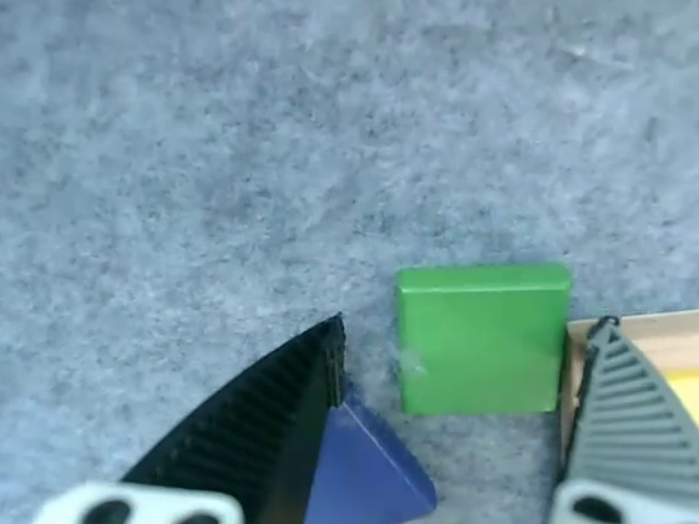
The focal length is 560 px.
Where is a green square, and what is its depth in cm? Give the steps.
Pixel: (482, 326)
Edge pixels: (400, 342), (564, 337)
Size in pixels = sqrt((564 - 400)^2 + (342 - 337)^2) = 164 px
Real size: about 3.4 cm
Distance from the camera = focal length * real size / size in pixels = 560 * 3.4 / 164 = 11.6 cm
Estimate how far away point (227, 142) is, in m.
0.113
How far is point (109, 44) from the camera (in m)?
0.106
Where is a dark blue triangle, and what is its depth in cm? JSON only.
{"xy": [371, 487], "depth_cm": 14.1}
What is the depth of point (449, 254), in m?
0.121
